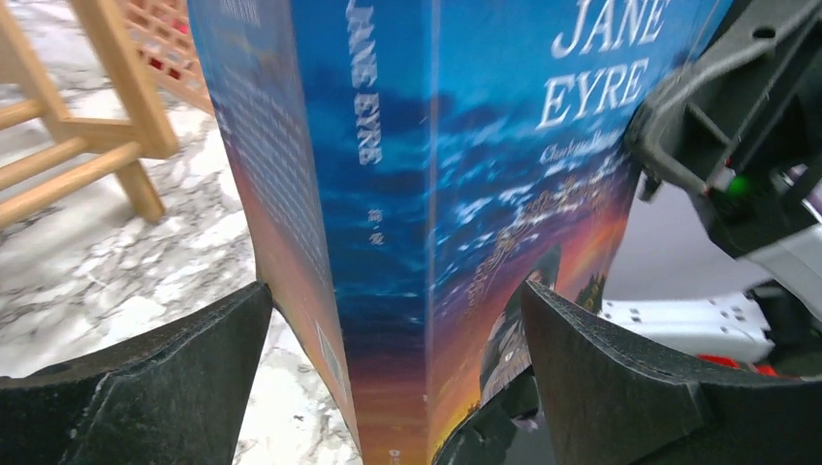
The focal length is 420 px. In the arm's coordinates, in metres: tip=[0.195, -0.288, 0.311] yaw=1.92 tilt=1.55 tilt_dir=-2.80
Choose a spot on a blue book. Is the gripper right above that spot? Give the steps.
Blue book: pixel (478, 176)
Spot straight below the gripper: (394, 290)
Gap right in the picture ≈ -0.015 m, ignoring height (the point only appears right of the landing spot because of the viewpoint)
Gap up in the picture ≈ -0.004 m
Picture right, in the arm's axes = (cos(yaw), sin(yaw)) = (cos(1.92), sin(1.92)) = (-0.342, 0.940)
Picture up, in the arm's axes = (-sin(yaw), cos(yaw)) = (-0.940, -0.342)
Move = gap right × picture right + gap up × picture up = -0.015 × (-0.342, 0.940) + (-0.004) × (-0.940, -0.342) = (0.009, -0.013) m
Target = tip + move = (0.195, -0.288) + (0.009, -0.013) = (0.204, -0.301) m
Distance to move = √(0.009² + (-0.013)²) = 0.016 m
Lined up (within 0.02 m)? 0.016 < 0.02, so yes
